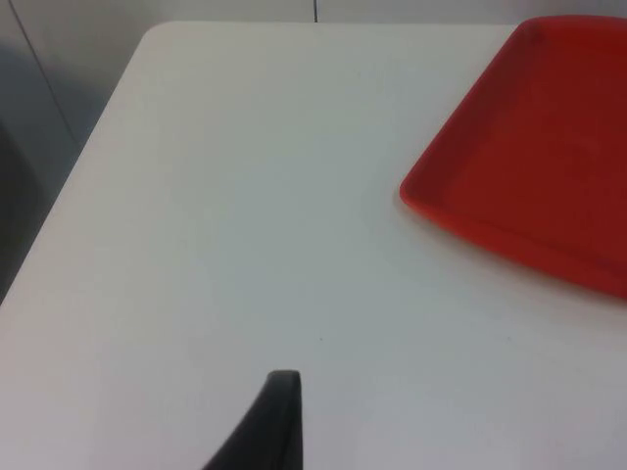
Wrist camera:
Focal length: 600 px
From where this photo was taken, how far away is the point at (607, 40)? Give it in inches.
Around 25.9 in.
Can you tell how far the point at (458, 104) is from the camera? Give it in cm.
63.3 cm or so.
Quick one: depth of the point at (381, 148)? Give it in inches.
23.3 in from the camera.
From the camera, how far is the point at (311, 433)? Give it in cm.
Somewhere near 40.8 cm.
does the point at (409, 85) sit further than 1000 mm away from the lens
No.
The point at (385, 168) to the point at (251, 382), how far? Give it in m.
Close to 0.249 m.
